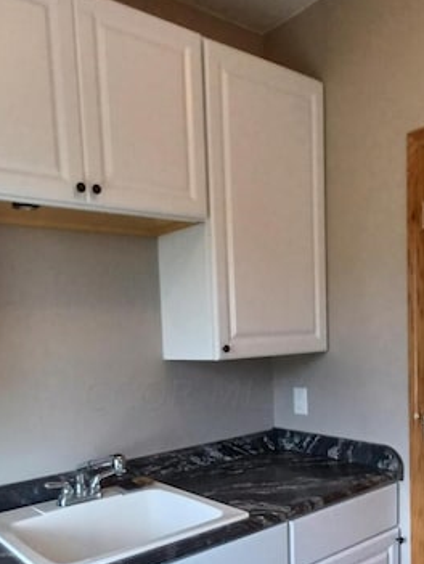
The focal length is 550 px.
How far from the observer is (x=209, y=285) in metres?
1.83

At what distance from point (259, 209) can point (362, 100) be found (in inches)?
21.5

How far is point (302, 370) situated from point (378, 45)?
45.5 inches

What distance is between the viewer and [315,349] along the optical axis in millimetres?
2090

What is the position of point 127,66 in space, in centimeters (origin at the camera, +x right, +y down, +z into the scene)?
(-24, -56, 167)

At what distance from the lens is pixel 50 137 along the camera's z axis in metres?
1.49

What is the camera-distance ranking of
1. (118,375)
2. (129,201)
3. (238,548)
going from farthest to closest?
(118,375), (129,201), (238,548)

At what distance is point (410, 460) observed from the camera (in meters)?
1.86

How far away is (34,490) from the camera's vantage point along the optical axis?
5.36ft

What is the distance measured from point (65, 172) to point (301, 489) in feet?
3.84

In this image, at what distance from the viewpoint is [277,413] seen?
92.6 inches

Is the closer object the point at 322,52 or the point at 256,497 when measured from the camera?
the point at 256,497

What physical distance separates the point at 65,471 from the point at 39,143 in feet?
3.26

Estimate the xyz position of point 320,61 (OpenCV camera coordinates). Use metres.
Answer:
(0.39, -0.76, 2.26)

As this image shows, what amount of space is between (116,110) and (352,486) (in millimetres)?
1335

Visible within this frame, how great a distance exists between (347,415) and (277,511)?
2.19ft

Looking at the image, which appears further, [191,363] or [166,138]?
[191,363]

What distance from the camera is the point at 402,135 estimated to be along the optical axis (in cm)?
199

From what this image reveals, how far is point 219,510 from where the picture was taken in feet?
4.95

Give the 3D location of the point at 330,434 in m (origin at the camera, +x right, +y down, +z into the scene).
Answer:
(0.46, 0.62, 2.12)

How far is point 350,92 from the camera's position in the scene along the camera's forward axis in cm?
216

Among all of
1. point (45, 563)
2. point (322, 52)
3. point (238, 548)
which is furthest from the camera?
point (322, 52)

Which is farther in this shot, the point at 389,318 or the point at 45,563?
the point at 389,318
